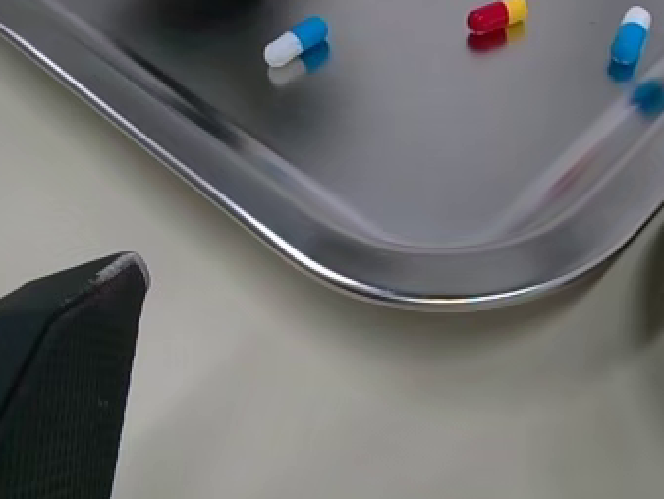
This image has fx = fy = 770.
Question: Between the spot at pixel (327, 303) and the spot at pixel (629, 12), what's closest to the camera?
Answer: the spot at pixel (327, 303)

Question: How far does the camera sit from the spot at pixel (276, 266)?
Answer: 179 millimetres

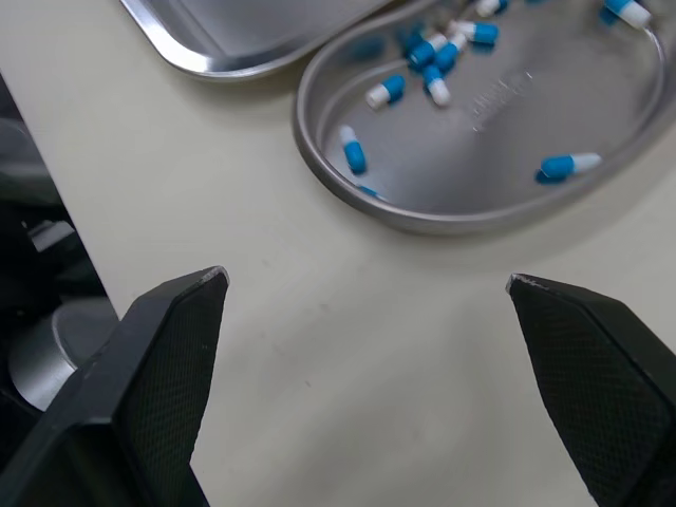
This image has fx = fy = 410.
Question: Between the spot at pixel (251, 107) and the spot at pixel (313, 80), what's closest to the camera?
Answer: the spot at pixel (313, 80)

Question: How far does the camera sit from the spot at pixel (74, 152)?
Answer: 208 millimetres

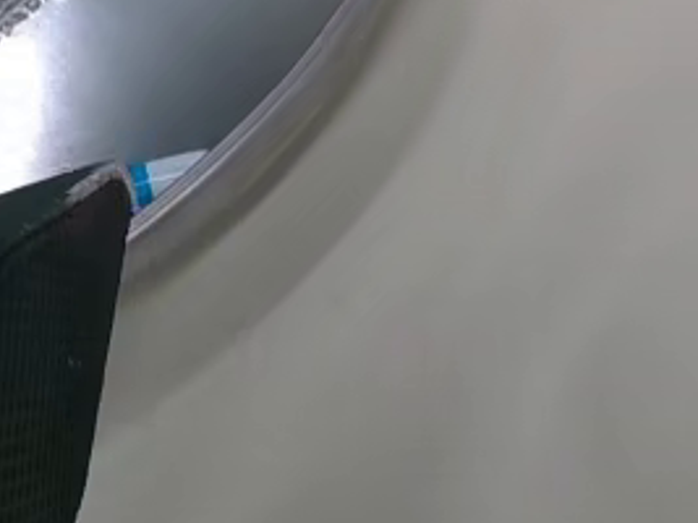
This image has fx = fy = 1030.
Question: Between the spot at pixel (45, 396) and the spot at pixel (537, 385), what's closest to the camera?
Answer: the spot at pixel (45, 396)

Question: How far does the camera sit from the spot at pixel (278, 503)?
Answer: 153 millimetres

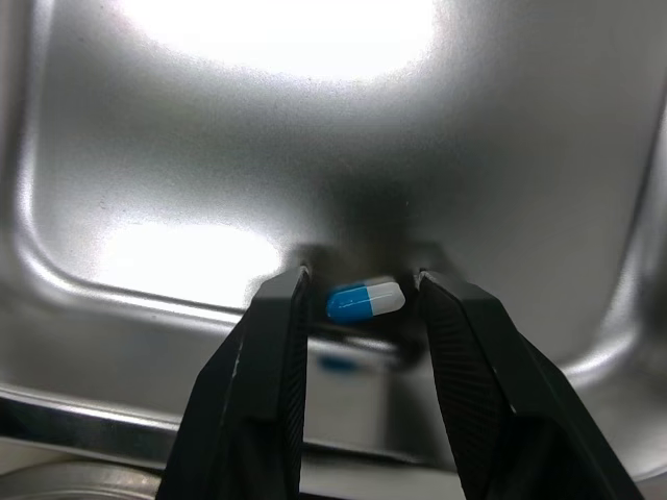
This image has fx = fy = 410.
Question: How far does the camera sit from the spot at pixel (520, 75)?
Answer: 100 millimetres

